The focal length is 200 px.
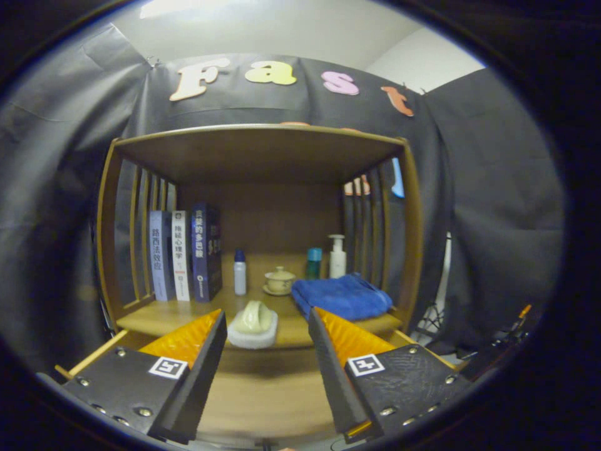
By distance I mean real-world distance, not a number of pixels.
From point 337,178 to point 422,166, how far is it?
552mm

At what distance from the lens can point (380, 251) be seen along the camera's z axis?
465 millimetres

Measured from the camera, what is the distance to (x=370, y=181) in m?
0.481

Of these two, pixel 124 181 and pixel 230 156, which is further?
pixel 124 181

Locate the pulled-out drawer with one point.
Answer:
(265, 388)

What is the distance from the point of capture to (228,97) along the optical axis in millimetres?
673

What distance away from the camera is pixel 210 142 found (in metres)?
0.324

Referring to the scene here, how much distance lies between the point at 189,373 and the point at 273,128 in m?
0.356

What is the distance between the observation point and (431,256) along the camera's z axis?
807mm

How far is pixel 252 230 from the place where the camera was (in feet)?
2.003

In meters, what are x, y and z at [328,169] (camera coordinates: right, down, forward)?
(0.076, -0.166, 0.513)

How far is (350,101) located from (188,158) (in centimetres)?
80.1

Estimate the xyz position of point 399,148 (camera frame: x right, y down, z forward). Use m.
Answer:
(0.206, -0.177, 0.352)

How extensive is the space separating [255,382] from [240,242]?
0.447m

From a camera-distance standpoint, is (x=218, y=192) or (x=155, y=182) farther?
(x=218, y=192)

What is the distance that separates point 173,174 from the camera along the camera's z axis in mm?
454

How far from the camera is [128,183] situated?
0.547 meters

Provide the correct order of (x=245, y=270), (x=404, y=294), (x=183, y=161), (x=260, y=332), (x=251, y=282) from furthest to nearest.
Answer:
(x=251, y=282) → (x=245, y=270) → (x=183, y=161) → (x=404, y=294) → (x=260, y=332)
